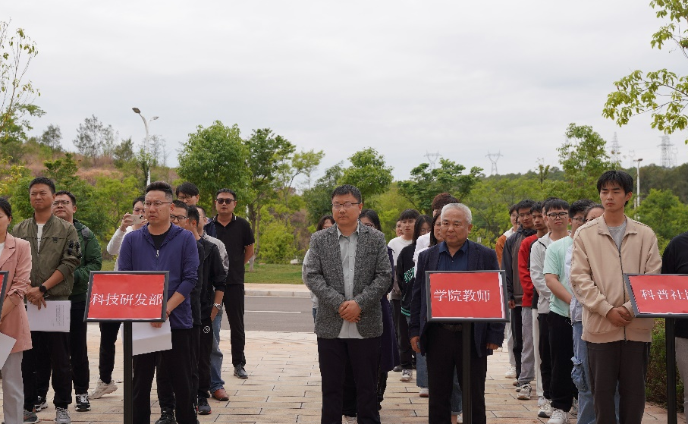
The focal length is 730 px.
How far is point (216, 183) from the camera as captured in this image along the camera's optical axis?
26800mm

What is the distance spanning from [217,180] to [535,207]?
20897 mm

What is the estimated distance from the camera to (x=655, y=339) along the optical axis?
275 inches

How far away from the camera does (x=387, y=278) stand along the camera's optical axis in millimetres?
5224

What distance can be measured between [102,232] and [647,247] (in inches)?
1350

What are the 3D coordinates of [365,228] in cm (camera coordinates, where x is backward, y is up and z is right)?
(-535, -12, 15)

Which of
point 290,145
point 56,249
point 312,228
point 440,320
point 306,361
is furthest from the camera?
point 312,228

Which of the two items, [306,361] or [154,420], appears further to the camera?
[306,361]

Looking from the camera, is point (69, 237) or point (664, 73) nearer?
point (69, 237)

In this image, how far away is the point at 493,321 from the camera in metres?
4.49

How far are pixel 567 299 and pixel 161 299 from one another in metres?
3.05

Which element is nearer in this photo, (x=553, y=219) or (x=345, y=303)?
(x=345, y=303)

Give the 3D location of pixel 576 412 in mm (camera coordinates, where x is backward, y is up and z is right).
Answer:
(-6492, -1762, 2038)

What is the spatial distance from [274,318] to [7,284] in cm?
1033

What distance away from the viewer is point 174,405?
576cm

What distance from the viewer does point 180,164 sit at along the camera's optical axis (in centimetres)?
2709

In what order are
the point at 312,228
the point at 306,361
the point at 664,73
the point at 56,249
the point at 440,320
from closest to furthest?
the point at 440,320
the point at 56,249
the point at 306,361
the point at 664,73
the point at 312,228

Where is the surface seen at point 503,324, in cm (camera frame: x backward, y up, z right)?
(-493, -75, 106)

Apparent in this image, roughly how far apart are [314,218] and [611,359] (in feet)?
104

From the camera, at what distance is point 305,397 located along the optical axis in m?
7.20

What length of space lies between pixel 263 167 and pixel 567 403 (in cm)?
2501

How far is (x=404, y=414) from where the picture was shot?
6571mm

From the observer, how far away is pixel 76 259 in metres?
6.13
